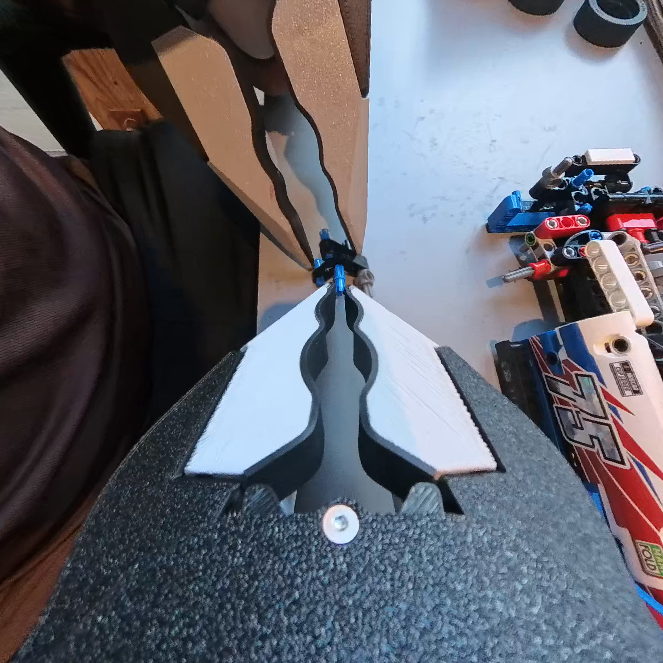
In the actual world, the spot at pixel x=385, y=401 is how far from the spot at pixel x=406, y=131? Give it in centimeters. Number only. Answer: 18.7
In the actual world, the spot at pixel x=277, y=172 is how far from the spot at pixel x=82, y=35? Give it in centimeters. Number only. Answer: 26.7
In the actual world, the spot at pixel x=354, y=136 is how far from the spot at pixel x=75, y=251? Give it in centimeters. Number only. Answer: 17.8
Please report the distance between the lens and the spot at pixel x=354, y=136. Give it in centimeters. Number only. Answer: 12.3
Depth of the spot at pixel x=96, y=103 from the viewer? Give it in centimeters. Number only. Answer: 76.2
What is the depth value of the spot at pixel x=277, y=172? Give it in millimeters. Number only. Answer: 143
